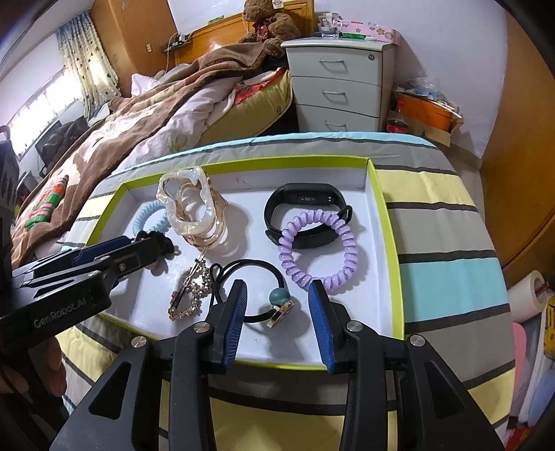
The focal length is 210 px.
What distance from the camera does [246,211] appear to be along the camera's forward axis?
0.18 meters

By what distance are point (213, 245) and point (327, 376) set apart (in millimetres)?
123

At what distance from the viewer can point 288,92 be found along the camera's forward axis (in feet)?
2.57

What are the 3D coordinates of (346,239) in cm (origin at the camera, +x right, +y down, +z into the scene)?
(4.5, 0.4, 13.3)

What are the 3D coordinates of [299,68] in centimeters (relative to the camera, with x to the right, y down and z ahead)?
(9.3, -66.6, 67.3)

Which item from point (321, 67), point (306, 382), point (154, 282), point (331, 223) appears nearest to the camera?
point (306, 382)

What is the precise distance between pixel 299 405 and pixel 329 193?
0.492 feet

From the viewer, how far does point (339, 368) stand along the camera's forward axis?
6.4 centimetres

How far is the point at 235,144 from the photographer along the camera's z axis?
0.841 ft

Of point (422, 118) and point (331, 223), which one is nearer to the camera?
point (331, 223)

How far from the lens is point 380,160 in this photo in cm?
19.9

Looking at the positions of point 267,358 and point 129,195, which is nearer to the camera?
point 267,358

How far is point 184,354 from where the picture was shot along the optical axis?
6.1 centimetres

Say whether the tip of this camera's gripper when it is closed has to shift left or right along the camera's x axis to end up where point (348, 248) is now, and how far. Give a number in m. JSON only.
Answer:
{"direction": "right", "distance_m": 0.046}

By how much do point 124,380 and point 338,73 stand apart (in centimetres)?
90.7

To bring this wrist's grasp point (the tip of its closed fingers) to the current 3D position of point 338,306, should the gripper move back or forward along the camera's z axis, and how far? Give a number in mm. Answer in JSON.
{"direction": "back", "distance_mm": 35}

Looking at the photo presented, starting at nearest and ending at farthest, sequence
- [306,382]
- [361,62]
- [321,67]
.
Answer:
[306,382] → [361,62] → [321,67]

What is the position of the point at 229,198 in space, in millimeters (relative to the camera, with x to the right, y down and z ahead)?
(-44, -33, 197)

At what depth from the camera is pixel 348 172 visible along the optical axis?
16.8 centimetres

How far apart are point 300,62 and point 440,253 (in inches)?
34.12

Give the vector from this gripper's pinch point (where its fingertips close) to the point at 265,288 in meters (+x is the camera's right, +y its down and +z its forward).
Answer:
(-0.008, 0.001, 0.012)

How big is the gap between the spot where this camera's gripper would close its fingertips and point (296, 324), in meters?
0.02

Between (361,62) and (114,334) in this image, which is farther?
(361,62)

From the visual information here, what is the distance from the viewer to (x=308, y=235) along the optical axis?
14.1cm

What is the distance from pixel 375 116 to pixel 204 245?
0.82 meters

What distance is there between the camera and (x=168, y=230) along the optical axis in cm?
18.8

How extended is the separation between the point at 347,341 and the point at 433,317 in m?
0.09
